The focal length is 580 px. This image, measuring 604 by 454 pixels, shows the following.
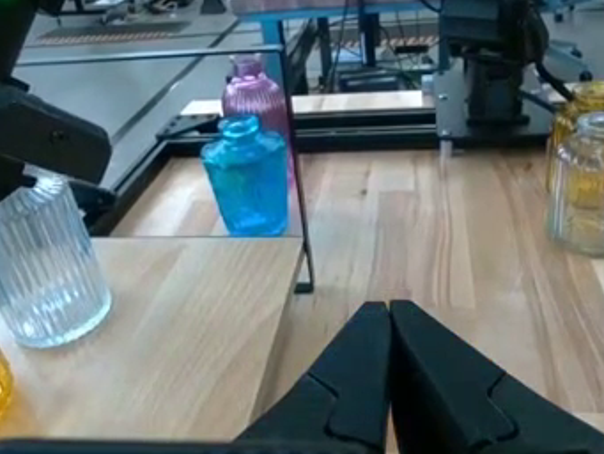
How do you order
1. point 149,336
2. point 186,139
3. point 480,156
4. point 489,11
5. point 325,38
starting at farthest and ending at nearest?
point 325,38, point 186,139, point 480,156, point 489,11, point 149,336

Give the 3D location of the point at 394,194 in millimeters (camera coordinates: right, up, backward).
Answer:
(87, 31, -534)

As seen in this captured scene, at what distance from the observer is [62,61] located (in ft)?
13.162

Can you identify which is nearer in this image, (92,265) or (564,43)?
(92,265)

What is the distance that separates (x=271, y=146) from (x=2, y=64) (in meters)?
0.250

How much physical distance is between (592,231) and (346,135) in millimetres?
288

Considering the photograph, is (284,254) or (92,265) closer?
(92,265)

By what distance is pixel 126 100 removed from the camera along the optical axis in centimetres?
355.8

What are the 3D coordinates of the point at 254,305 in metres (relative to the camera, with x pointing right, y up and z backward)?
(-0.028, -0.048, -0.352)

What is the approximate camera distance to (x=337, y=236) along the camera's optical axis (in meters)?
0.488

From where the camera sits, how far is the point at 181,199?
22.71 inches

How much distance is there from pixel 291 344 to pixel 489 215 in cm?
21.5

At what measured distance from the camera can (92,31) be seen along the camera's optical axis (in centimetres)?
506.1

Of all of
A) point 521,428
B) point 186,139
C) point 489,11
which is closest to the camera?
point 521,428

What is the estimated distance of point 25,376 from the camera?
0.323 m

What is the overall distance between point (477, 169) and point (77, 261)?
37.8 centimetres

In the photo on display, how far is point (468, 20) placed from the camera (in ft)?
1.691

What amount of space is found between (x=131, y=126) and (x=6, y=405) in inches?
121.26

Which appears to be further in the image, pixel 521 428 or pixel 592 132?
pixel 592 132

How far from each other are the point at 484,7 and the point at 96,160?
16.05 inches

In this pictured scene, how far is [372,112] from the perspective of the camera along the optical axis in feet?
2.199

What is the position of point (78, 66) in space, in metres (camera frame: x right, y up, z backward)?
(-1.624, 1.174, -4.302)

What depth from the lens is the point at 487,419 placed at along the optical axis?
2.42 inches
